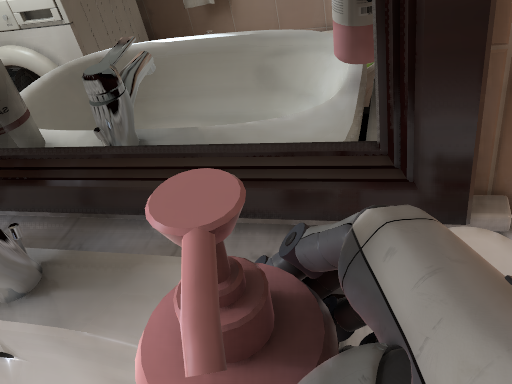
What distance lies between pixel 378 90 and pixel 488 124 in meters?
0.108

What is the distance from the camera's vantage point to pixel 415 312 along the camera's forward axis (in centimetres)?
9.6

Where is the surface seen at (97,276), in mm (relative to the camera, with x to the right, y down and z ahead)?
(-148, 79, 451)

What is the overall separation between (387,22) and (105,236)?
1.189 ft

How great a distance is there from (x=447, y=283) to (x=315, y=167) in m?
0.323

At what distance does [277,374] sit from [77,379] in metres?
0.349

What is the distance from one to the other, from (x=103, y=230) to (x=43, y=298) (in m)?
0.112

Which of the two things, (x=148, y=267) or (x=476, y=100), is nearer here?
(x=476, y=100)

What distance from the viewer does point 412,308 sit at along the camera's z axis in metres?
0.097

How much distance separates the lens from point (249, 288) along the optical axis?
14.3cm

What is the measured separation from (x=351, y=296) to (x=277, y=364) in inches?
1.46

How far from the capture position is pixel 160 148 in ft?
1.512

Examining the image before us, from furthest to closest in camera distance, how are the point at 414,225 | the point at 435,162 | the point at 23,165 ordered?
the point at 23,165
the point at 435,162
the point at 414,225

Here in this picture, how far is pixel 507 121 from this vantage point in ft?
1.291

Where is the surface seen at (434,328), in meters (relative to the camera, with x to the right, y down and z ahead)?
(0.033, 0.025, 0.089)

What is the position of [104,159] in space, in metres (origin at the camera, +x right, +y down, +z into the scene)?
(-0.151, -0.032, 0.481)

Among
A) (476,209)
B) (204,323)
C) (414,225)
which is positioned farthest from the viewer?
(476,209)

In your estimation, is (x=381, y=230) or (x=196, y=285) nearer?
(x=196, y=285)

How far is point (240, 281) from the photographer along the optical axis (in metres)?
0.138

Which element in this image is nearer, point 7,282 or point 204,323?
point 204,323

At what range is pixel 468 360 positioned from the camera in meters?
0.079

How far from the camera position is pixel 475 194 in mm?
447

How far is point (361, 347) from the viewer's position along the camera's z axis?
3.97 inches
